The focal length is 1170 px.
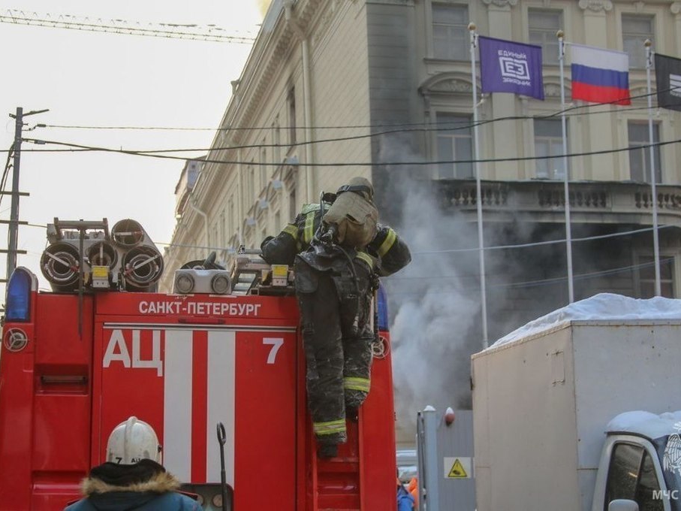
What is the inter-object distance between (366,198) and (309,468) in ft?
4.79

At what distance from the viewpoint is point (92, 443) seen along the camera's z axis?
5880 mm

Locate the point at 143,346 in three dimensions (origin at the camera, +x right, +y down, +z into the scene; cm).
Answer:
(-102, 47, 607)

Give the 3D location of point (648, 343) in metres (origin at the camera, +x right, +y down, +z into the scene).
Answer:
(1.85, 0.53, 7.05)

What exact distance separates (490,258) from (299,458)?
24696mm

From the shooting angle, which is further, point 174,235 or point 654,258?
point 174,235

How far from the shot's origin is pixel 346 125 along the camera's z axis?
31.8m

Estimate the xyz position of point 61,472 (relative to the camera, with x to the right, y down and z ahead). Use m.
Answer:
(-1.39, 1.08, 5.84)

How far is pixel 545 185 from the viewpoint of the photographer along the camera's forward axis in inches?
1185

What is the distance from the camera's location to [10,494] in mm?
5737

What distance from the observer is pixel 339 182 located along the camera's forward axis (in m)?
32.2

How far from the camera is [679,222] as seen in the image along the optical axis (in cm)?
3148

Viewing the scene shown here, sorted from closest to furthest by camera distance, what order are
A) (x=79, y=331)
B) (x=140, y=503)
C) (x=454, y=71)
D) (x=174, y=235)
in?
(x=140, y=503) < (x=79, y=331) < (x=454, y=71) < (x=174, y=235)

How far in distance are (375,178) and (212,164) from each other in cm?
2431

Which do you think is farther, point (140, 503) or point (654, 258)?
point (654, 258)

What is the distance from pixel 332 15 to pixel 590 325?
1090 inches

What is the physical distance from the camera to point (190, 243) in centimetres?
6854

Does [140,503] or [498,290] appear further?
[498,290]

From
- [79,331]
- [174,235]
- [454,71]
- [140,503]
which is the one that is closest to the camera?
[140,503]

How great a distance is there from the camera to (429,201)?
2957cm

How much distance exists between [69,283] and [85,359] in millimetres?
424

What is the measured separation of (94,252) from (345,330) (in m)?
1.41

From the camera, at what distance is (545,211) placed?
1185 inches
